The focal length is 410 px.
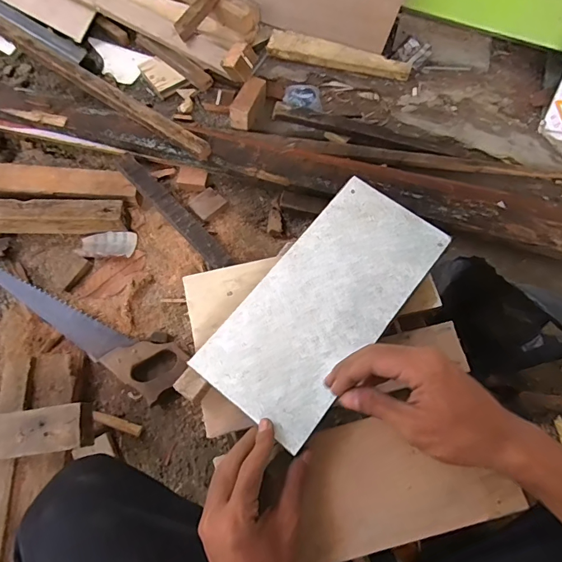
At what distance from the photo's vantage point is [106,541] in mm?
357

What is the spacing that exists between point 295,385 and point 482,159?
0.696 m

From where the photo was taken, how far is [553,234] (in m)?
0.750

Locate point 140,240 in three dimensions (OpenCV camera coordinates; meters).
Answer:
(-0.262, -0.075, 0.767)

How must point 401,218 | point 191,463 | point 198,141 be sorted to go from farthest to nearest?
point 198,141 > point 191,463 > point 401,218

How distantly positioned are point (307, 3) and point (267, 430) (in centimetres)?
92.1

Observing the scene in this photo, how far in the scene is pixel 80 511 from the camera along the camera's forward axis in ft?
1.230

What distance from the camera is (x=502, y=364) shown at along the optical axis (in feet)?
2.156

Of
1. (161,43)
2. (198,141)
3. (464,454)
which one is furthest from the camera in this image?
(161,43)

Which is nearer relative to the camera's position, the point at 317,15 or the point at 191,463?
the point at 191,463

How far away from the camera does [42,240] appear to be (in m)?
0.777

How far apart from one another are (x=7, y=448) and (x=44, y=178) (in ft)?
1.548

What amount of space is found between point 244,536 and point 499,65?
107.7cm

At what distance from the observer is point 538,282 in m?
0.765

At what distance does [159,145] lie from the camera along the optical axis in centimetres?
77.3

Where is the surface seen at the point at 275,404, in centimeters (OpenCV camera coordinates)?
(-0.5, 11.5, 38.3)

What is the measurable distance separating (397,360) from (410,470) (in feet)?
0.530

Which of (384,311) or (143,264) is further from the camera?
(143,264)

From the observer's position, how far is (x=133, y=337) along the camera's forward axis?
0.695m

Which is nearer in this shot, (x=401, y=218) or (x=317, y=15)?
(x=401, y=218)

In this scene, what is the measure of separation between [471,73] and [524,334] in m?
0.637

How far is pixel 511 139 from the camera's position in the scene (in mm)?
875

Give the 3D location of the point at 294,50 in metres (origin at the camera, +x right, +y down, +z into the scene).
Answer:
(0.031, -0.514, 0.920)
